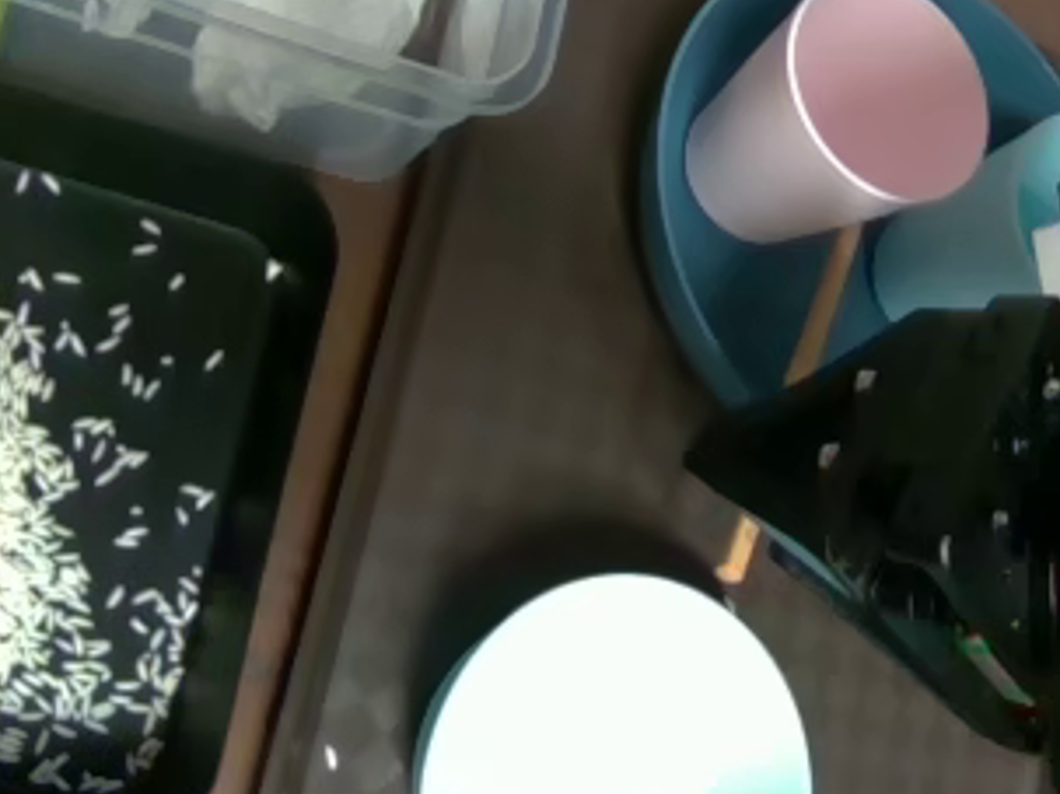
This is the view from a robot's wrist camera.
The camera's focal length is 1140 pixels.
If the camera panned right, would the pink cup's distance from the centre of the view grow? no
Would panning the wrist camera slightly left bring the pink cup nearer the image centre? no
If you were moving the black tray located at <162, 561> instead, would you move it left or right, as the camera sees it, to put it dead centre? right
